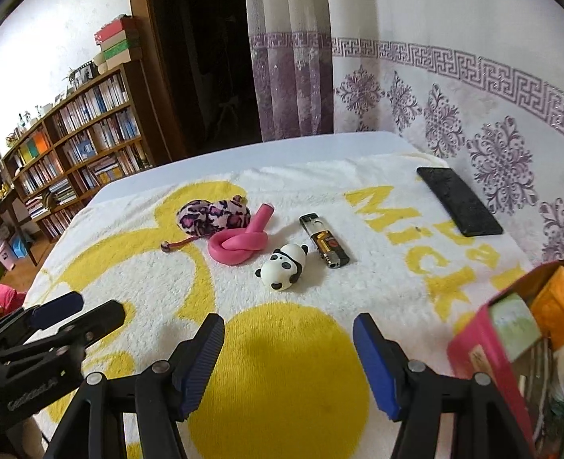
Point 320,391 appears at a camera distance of 14 cm.
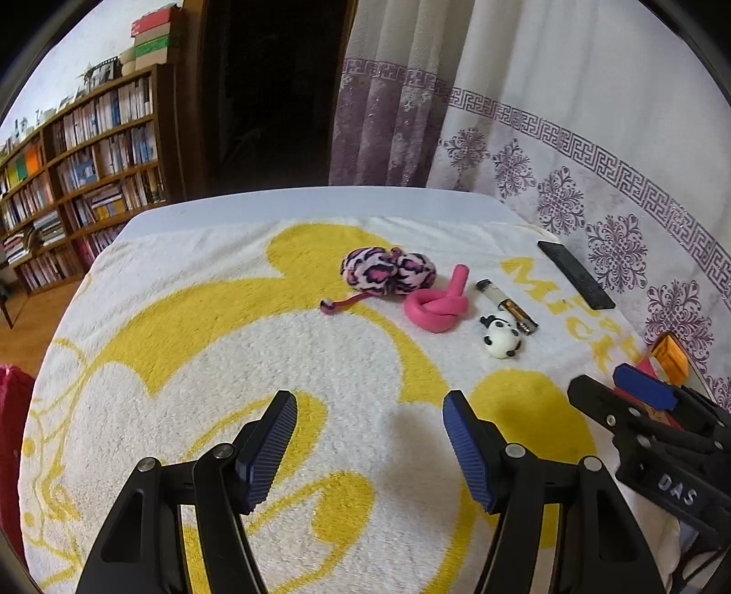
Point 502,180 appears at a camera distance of 53 cm.
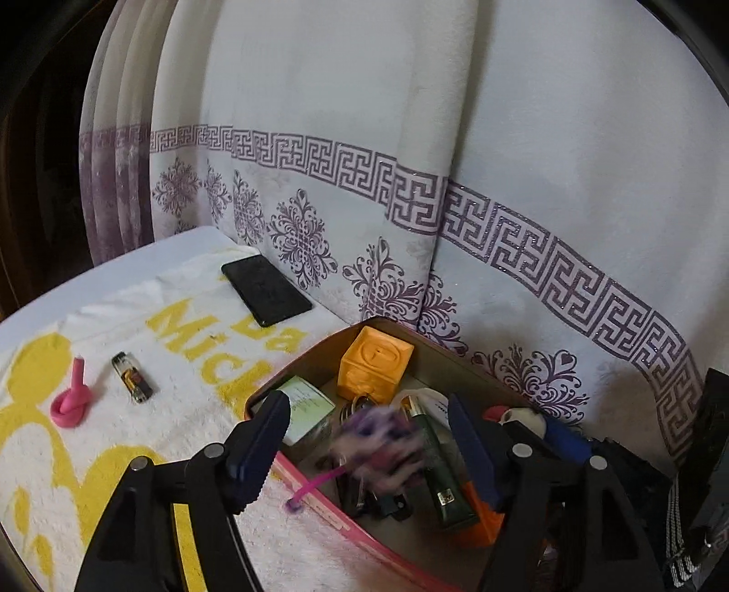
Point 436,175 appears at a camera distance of 17 cm.
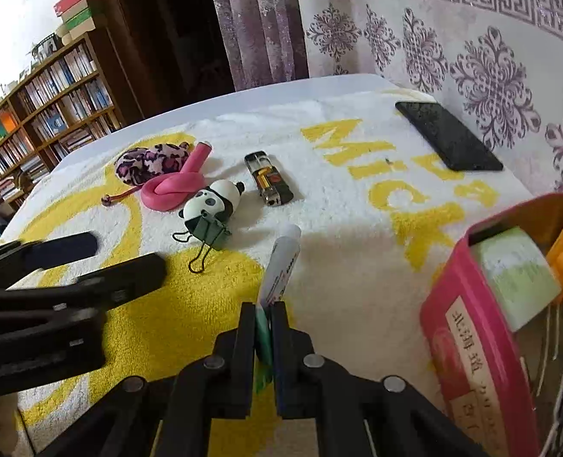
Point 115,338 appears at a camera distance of 14 cm.
